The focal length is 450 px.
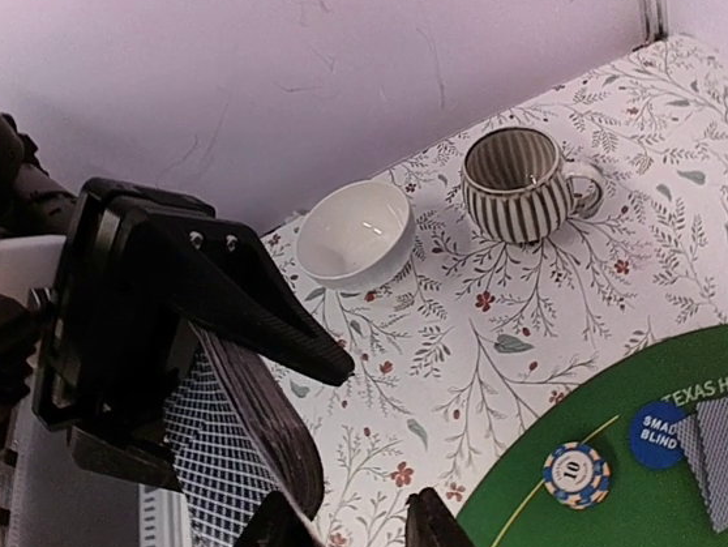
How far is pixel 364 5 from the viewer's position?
1.462ft

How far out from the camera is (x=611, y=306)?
0.323 meters

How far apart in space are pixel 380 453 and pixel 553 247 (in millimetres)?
234

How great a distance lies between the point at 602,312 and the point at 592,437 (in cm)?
10.3

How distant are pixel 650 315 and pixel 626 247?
0.225 feet

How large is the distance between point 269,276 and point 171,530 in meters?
0.376

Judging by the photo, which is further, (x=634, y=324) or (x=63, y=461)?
(x=63, y=461)

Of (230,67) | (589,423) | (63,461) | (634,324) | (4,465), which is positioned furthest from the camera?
(4,465)

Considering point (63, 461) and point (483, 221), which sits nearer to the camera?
point (483, 221)

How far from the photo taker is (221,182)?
57.2 centimetres

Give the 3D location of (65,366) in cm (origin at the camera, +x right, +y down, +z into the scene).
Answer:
(-10.1, 3.1, 12.6)

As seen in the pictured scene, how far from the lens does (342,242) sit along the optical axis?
45.0cm

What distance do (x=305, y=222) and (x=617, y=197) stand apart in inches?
12.13

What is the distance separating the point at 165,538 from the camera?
1.215ft

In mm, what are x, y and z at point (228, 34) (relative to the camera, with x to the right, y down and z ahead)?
(-149, -269, 436)

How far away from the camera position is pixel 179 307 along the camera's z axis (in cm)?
12.1

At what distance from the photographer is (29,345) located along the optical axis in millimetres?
96

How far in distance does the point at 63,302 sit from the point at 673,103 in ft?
1.862

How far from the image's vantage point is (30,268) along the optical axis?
0.379 feet

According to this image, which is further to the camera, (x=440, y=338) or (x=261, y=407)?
(x=440, y=338)

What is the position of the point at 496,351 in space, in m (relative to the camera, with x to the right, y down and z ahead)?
(0.108, 0.063, 0.348)

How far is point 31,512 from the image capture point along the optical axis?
0.480m

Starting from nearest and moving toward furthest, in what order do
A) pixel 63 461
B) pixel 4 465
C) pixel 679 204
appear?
pixel 679 204, pixel 63 461, pixel 4 465
